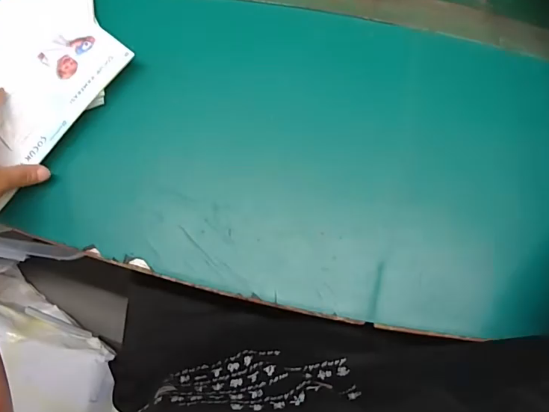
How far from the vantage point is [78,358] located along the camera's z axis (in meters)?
0.82

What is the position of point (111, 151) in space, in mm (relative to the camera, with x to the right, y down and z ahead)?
(-160, -53, 433)

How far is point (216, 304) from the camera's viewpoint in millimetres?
560

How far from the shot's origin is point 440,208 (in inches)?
16.48

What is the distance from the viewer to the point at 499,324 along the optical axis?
392 millimetres

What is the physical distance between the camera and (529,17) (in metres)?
0.46

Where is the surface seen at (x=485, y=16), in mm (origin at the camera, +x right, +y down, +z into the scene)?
(252, -210, 461)

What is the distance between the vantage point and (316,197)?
1.405ft

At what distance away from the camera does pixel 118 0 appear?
470 millimetres

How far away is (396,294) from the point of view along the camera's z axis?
405 mm

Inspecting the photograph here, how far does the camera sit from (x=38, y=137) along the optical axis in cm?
42.0
